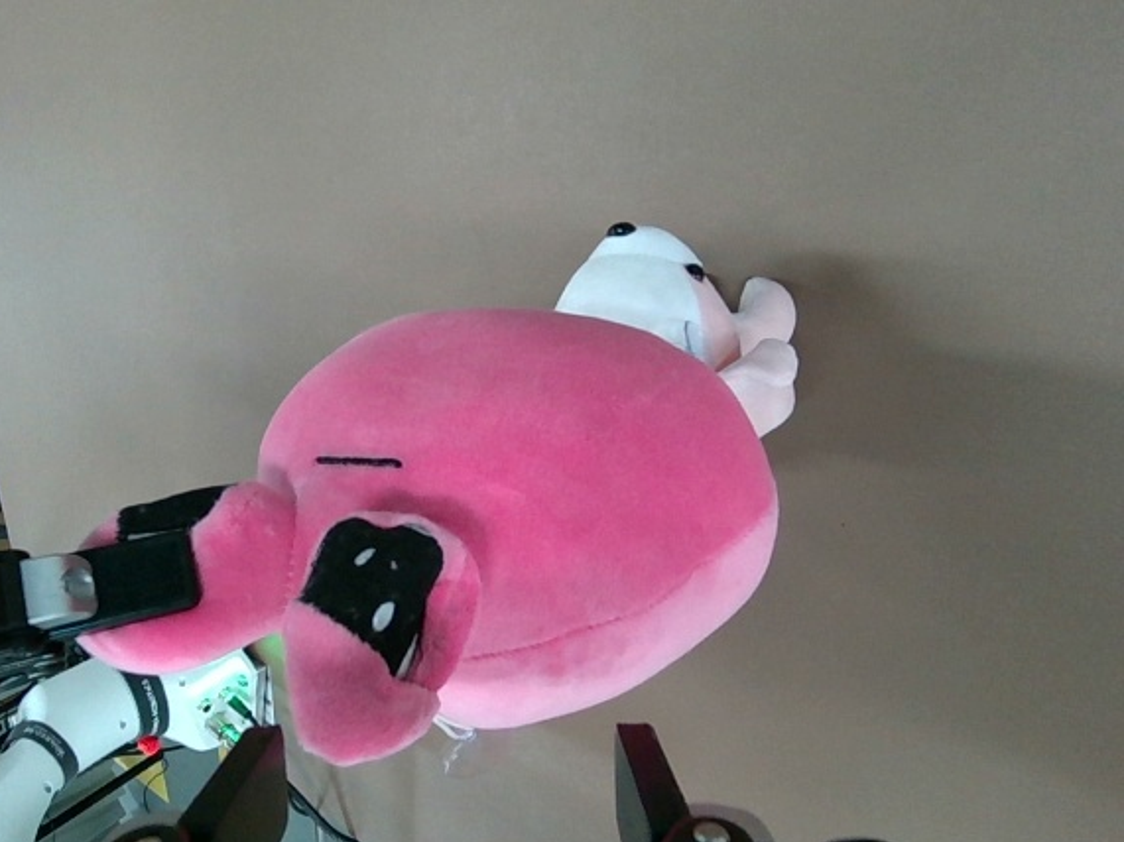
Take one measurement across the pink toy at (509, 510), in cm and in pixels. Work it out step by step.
Real span ≈ 16.9 cm
Endpoints: (201, 580), (762, 454)
Span in pixels = sqrt((762 - 201)^2 + (580 - 454)^2) = 575 px
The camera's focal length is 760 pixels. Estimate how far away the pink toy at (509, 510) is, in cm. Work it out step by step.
Distance = focal length * real span / span in pixels = 760 * 16.9 / 575 = 22.3 cm
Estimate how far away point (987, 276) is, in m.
0.408
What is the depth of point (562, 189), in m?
0.543
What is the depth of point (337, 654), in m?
0.167
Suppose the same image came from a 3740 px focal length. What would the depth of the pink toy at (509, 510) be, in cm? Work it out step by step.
Distance = focal length * real span / span in pixels = 3740 * 16.9 / 575 = 109.9 cm
